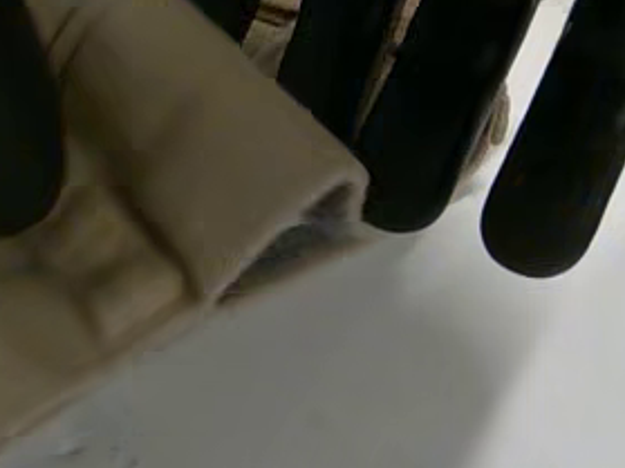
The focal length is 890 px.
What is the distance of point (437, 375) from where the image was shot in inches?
6.35

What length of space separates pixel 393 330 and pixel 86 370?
0.08m

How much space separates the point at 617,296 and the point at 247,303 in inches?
4.33

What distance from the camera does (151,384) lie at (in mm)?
127

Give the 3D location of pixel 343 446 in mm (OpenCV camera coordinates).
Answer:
(5, 33, 135)

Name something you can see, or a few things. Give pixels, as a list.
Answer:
- waistband (166, 157)

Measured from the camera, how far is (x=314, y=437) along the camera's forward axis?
0.439 feet

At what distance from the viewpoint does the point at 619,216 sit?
0.857 feet

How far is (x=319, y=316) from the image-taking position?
15.8cm

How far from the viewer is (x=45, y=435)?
11.1 cm

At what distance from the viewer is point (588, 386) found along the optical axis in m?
0.18

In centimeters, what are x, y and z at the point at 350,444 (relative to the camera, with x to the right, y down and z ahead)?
(0.6, 3.3, 13.6)

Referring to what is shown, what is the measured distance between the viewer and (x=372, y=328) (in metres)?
0.16
